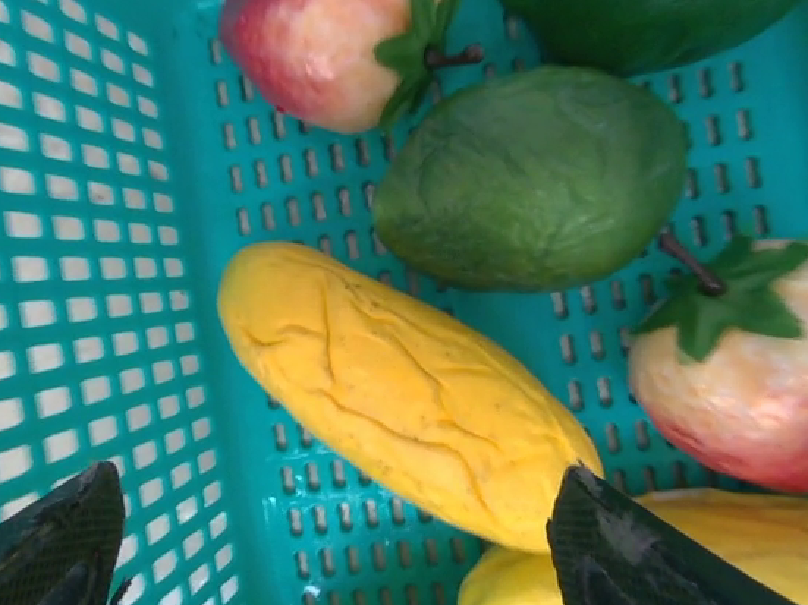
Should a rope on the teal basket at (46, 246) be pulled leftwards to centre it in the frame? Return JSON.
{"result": "no"}
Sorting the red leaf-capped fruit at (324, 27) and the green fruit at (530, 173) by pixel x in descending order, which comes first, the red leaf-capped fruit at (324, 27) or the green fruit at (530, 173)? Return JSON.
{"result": "the green fruit"}
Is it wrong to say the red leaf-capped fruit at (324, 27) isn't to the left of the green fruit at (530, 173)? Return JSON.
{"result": "yes"}
